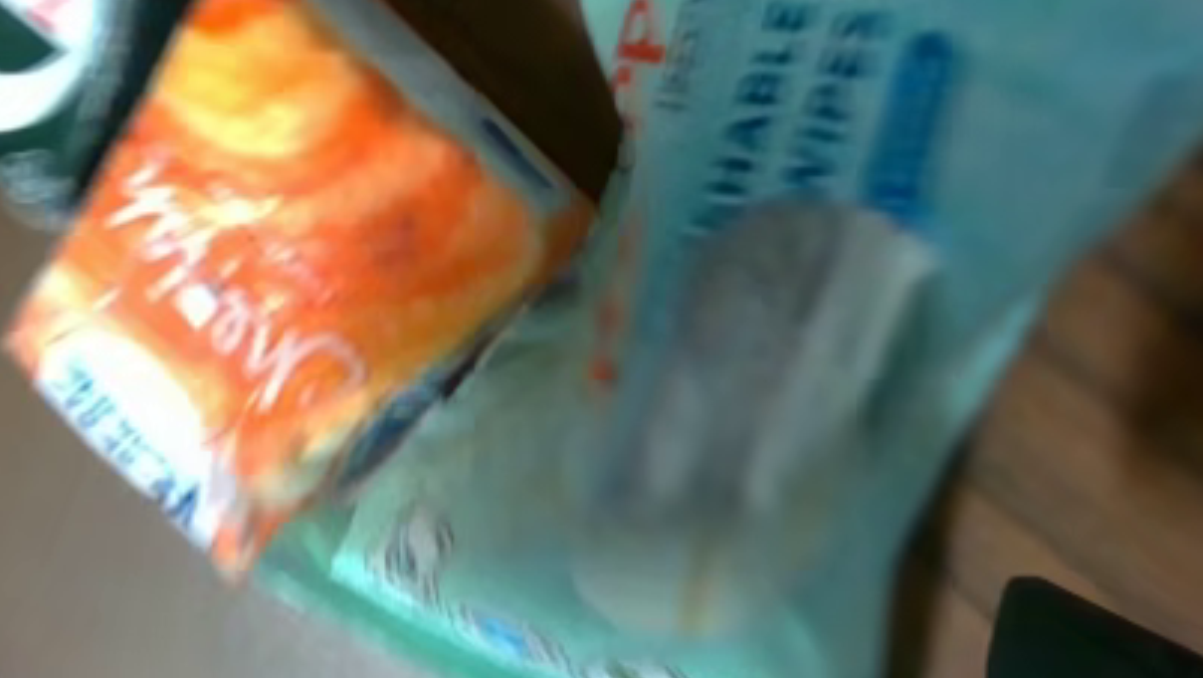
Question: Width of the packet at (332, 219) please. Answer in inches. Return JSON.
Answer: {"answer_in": 2.0}

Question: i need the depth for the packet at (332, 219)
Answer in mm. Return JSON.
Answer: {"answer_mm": 113}

